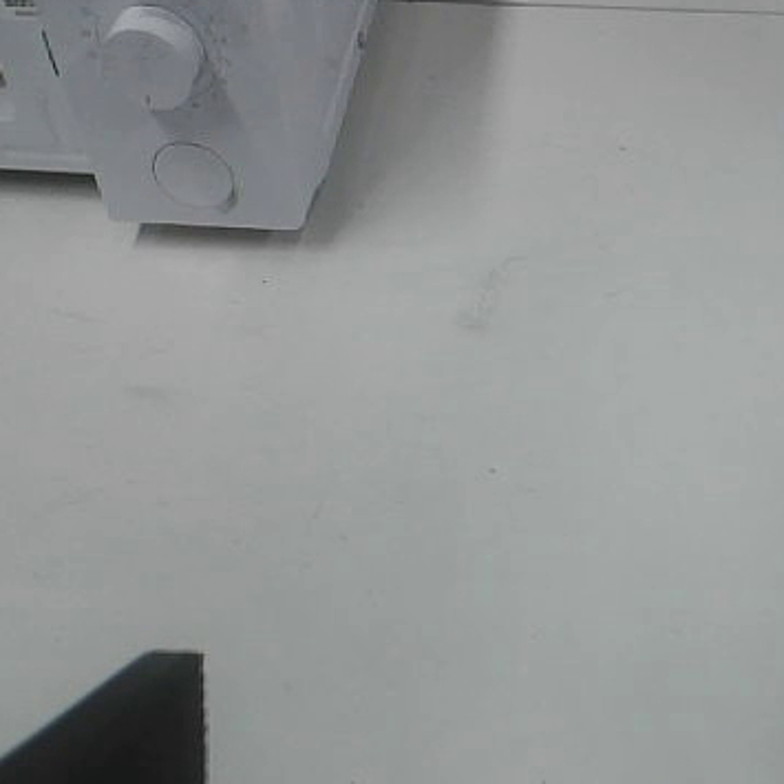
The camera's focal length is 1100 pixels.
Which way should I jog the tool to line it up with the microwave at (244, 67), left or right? Left.
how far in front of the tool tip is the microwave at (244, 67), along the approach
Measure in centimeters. 38.1 centimeters more.
